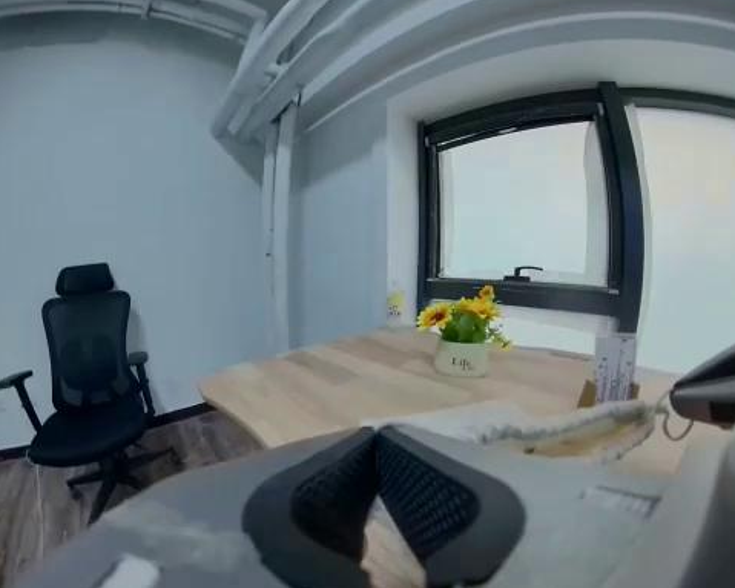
Query: How far is the spot at (385, 106) from me, looking through this camera? (Unit: m) Answer in JSON.
Result: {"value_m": 0.91}
Query: Can you tell how far the spot at (310, 247) is from the camera? (Unit: m) Answer in JSON.
Result: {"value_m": 1.41}
Query: what depth is the spot at (215, 415) at
(Unit: m) Answer in JSON.
Result: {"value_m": 1.32}
Query: Which one is more in the foreground, the spot at (499, 361) or the spot at (312, 183)? Answer in JSON.
Result: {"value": "spot at (499, 361)"}
Query: distance the spot at (312, 183) and the spot at (499, 361)
(Unit: m) Answer in JSON.
Result: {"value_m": 1.38}
Query: camera to the spot at (203, 330) distance pls
(Unit: m) Answer in JSON.
Result: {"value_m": 1.34}
Query: What's the distance from my viewpoint to the spot at (249, 142)? (Unit: m) Answer in JSON.
Result: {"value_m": 1.47}
